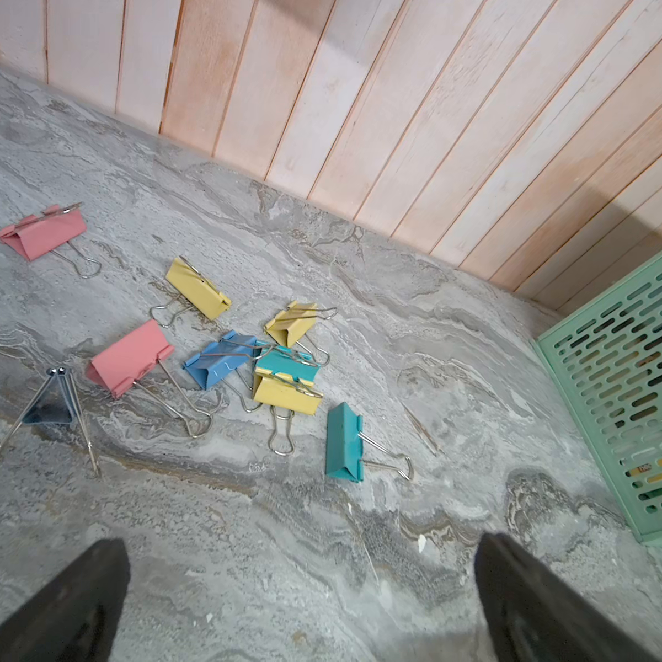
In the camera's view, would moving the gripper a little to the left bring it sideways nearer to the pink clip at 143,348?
Yes.
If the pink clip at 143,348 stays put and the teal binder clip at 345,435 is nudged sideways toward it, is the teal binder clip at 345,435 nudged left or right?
Left.
